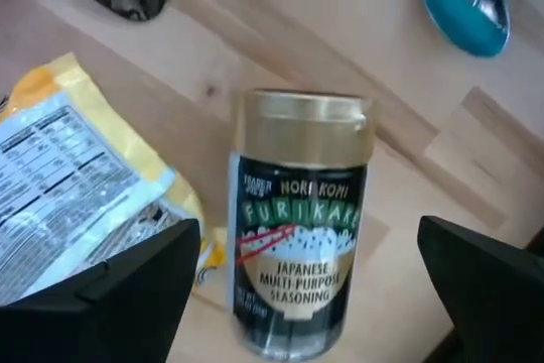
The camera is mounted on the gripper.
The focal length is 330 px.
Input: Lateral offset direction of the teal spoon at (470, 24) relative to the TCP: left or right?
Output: right
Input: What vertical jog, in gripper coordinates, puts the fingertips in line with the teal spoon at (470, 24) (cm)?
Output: up: 6.9
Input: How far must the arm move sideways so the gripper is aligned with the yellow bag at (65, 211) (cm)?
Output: left: 10.3
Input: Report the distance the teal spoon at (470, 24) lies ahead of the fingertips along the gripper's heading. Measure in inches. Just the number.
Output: 2.2
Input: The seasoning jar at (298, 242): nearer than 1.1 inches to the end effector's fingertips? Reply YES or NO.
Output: YES
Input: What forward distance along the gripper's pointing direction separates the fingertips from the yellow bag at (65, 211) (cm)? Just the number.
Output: 2.7
